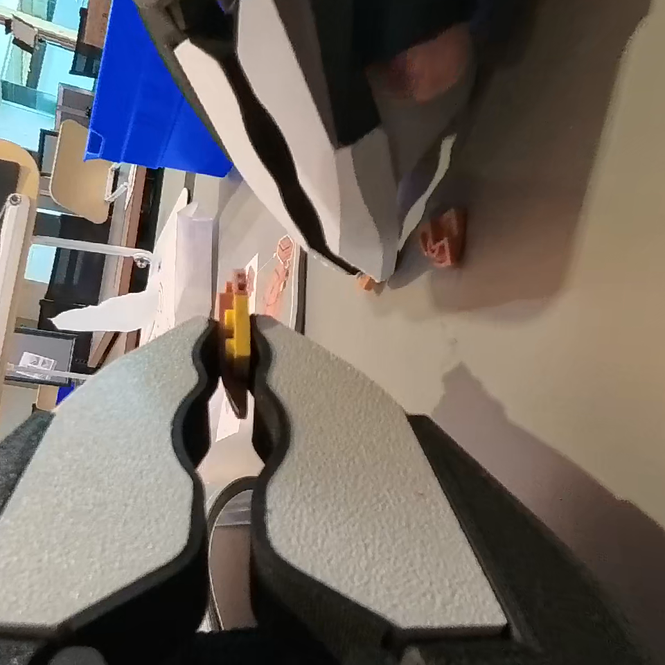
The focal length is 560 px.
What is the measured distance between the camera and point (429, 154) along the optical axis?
0.606 feet

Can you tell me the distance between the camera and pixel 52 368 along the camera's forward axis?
2242mm

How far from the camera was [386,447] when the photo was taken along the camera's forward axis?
90 mm

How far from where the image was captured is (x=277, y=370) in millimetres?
105

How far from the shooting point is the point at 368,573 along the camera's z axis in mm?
69

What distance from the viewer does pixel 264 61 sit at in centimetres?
14.6

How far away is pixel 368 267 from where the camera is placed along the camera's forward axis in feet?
0.602

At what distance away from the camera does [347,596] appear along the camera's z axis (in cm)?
6.5

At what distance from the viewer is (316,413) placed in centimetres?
9.5
